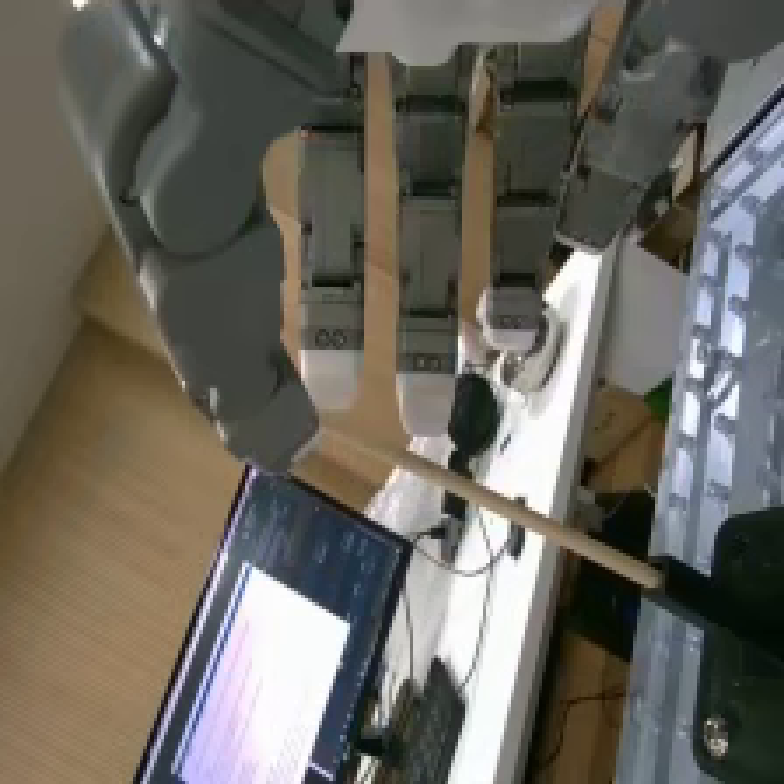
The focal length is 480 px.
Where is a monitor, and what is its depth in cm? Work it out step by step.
Location: (274, 673)
Opposite edges: (194, 624), (372, 688)
Apparent size = √((372 - 194)² + (688 - 624)²) = 189 px
Real size ≈ 31.8 cm
Distance from the camera = focal length · real size / apparent size = 480 · 31.8 / 189 = 80.8 cm
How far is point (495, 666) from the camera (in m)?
0.54
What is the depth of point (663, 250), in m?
1.91
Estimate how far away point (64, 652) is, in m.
2.23
